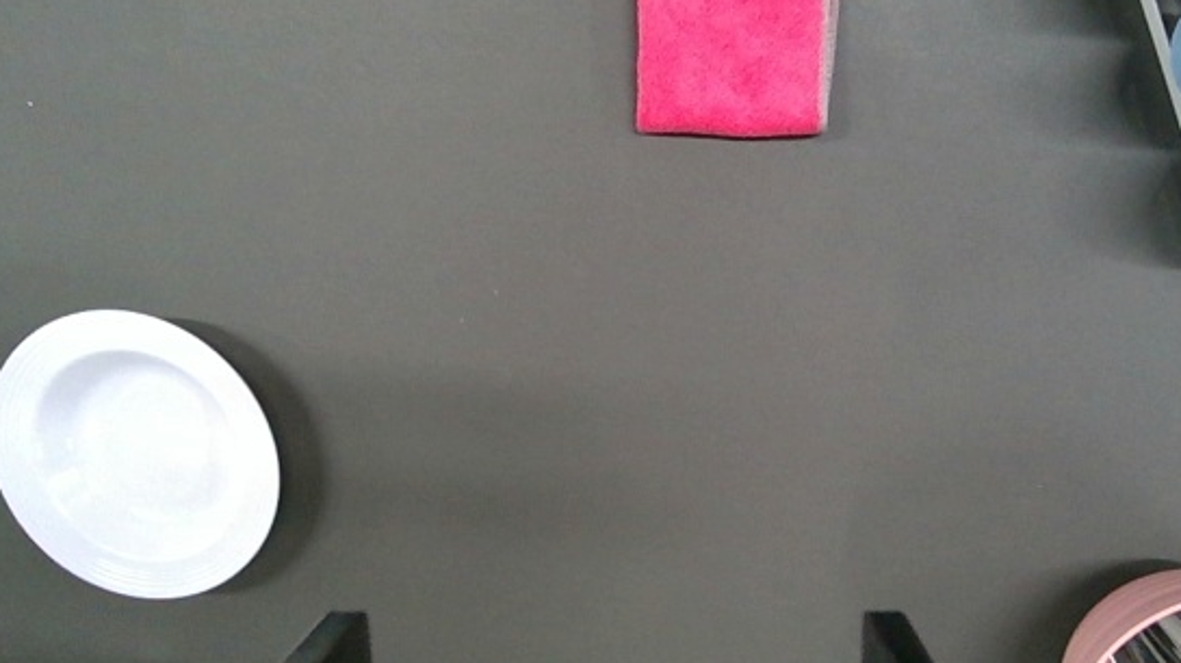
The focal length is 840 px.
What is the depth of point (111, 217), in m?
0.594
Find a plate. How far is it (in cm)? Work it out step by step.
Location: (133, 445)
Endpoints: (22, 343), (244, 566)
Apparent size = sqrt((244 - 22)^2 + (566 - 343)^2) = 315 px
Physical size ≈ 22.3 cm
Distance = focal length * physical size / apparent size = 840 * 22.3 / 315 = 59.5 cm
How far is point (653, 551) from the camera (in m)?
0.607
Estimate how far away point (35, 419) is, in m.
0.609
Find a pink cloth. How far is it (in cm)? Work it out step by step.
Location: (733, 5)
Endpoints: (640, 28), (835, 34)
Apparent size = sqrt((835 - 640)^2 + (34 - 28)^2) = 195 px
Physical size ≈ 11.9 cm
Distance = focal length * physical size / apparent size = 840 * 11.9 / 195 = 51.3 cm
